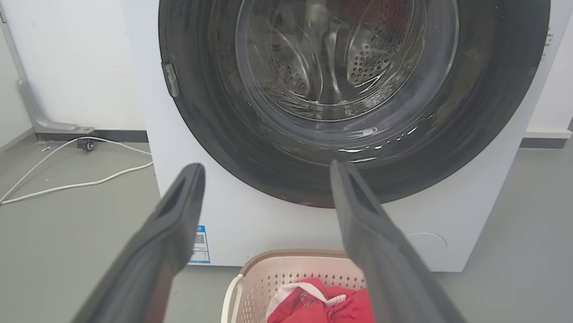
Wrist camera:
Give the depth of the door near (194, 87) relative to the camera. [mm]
About 439 millimetres.

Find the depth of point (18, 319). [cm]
Approximately 60 centimetres.

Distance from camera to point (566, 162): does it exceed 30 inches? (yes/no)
yes

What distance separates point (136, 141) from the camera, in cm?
120 centimetres from the camera.

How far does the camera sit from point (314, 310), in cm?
It's 51 centimetres away.

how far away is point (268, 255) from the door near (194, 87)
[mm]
305 millimetres or so.

